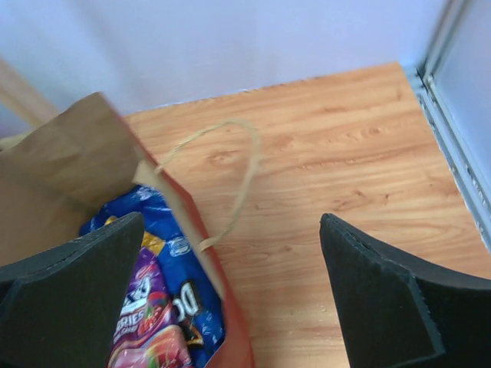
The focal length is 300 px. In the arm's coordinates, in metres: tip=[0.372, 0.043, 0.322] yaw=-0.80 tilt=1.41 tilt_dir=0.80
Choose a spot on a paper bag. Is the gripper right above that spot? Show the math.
Paper bag: at (79, 161)
Spot straight below the gripper: (279, 309)
Gap right in the picture ≈ -0.197 m
Gap up in the picture ≈ 0.130 m
Picture right, in the arm's axes = (cos(yaw), sin(yaw)) = (cos(-0.80), sin(-0.80)) = (0.697, -0.717)
Picture up, in the arm's axes = (-sin(yaw), cos(yaw)) = (0.717, 0.697)
Move = gap right × picture right + gap up × picture up = -0.197 × (0.697, -0.717) + 0.130 × (0.717, 0.697) = (-0.044, 0.232) m
New position = tip + move = (0.372, 0.043) + (-0.044, 0.232) = (0.328, 0.275) m
Distance to move = √((-0.044)² + 0.232²) = 0.236 m
Lined up (within 0.02 m)? 0.236 ≥ 0.02, so no
